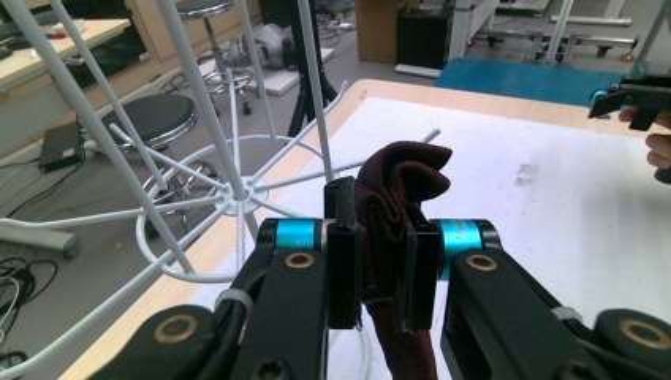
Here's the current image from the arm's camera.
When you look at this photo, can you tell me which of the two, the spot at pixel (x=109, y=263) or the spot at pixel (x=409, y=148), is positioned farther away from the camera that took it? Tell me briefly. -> The spot at pixel (x=109, y=263) is deeper.
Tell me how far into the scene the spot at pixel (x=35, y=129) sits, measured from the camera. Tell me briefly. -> The camera is 4.8 feet from the spot at pixel (x=35, y=129).
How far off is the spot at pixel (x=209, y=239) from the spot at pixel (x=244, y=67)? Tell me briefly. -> approx 6.8 feet
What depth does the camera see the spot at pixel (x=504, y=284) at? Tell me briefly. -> Its depth is about 0.2 feet.
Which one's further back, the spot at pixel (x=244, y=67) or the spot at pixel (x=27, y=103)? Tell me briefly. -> the spot at pixel (x=244, y=67)
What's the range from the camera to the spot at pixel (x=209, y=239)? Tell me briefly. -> Somewhere near 1.4 feet.
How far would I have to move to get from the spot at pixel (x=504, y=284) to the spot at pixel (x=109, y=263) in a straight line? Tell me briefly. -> About 5.0 feet, straight-line.
